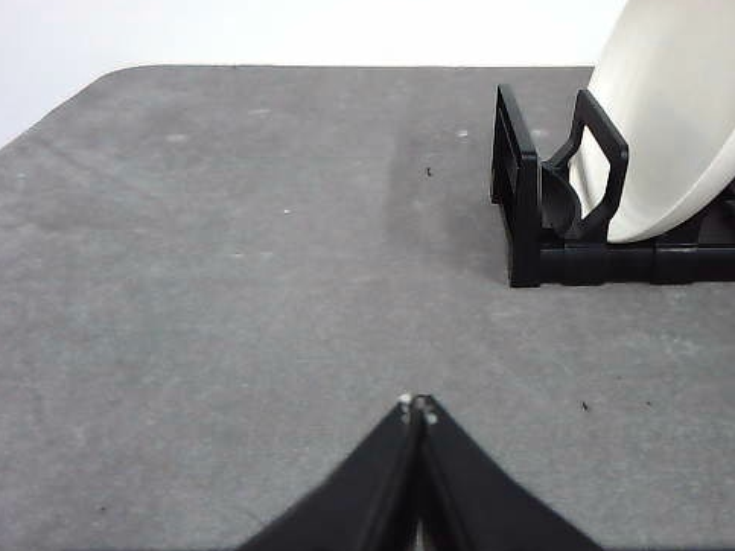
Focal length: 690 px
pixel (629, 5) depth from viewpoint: 43.6 cm.
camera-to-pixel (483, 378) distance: 32.1 cm.
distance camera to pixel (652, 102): 41.7 cm.
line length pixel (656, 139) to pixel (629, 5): 9.9 cm.
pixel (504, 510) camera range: 8.6 cm.
